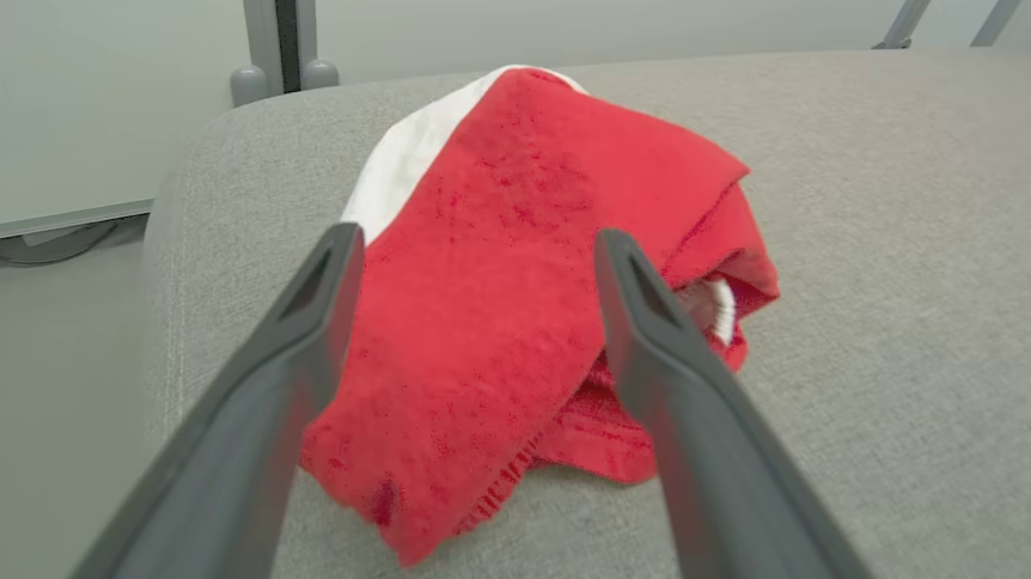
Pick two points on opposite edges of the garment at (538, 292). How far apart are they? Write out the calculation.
Real size ~ 14.7 cm
Edges: (400, 561), (632, 111)
Apparent size = sqrt((632 - 400)**2 + (561 - 111)**2) = 506 px
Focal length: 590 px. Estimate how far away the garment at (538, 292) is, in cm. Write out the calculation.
Distance from the camera = focal length * real size / apparent size = 590 * 14.7 / 506 = 17.1 cm
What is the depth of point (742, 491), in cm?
5.9
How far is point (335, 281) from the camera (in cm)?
8.8
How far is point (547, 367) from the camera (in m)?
0.149
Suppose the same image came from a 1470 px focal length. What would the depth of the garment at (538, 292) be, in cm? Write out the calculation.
Distance from the camera = focal length * real size / apparent size = 1470 * 14.7 / 506 = 42.7 cm
